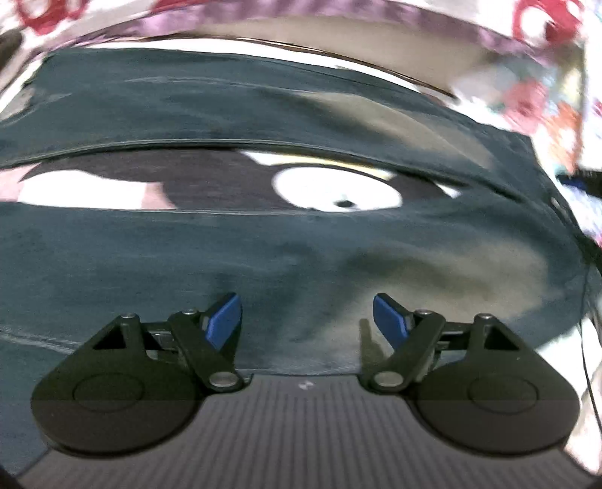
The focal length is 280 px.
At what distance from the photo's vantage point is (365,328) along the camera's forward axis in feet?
0.516

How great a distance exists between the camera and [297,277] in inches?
6.56

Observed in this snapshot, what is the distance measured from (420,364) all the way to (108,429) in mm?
78

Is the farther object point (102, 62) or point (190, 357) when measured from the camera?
point (102, 62)

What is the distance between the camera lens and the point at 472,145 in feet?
1.170

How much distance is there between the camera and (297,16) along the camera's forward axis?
0.354 metres

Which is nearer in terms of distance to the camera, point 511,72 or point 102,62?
point 102,62

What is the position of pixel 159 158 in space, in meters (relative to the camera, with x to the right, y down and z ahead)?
(-0.116, -0.060, 0.200)

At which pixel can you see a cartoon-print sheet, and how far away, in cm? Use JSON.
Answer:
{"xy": [335, 188], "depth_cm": 23.6}

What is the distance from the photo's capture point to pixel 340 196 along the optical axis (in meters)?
0.233

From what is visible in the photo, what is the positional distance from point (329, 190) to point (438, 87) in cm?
45.4

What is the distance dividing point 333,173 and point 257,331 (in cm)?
15.5

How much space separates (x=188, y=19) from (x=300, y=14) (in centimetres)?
18.2

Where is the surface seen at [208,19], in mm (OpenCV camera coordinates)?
(-151, -342, 334)

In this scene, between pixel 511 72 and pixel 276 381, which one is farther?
pixel 511 72

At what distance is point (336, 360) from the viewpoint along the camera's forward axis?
144 millimetres

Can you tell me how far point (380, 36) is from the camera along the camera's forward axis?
390 mm

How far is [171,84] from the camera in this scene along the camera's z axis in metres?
0.250
